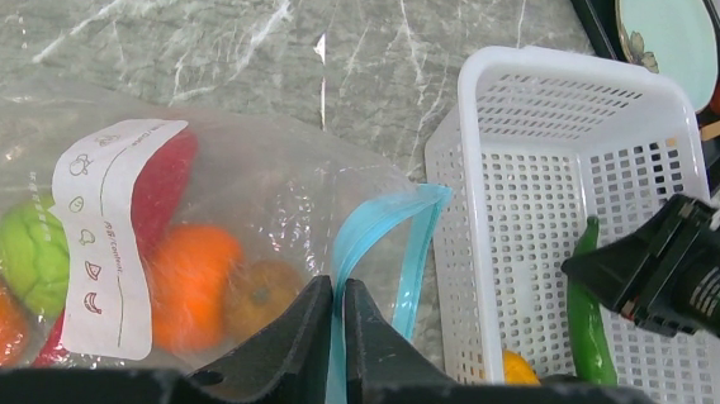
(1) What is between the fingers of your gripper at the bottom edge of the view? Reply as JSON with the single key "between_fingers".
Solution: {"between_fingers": "blue strip at the opening of a clear plastic bag"}
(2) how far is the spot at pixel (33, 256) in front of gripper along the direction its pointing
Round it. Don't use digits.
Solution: six centimetres
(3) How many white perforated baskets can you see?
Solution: There is one white perforated basket.
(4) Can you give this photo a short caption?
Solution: Robot grippers handling produce on a marbled surface
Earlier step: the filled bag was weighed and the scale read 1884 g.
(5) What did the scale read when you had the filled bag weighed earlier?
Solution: The scale read 1884 g.
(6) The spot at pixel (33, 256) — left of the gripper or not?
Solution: yes
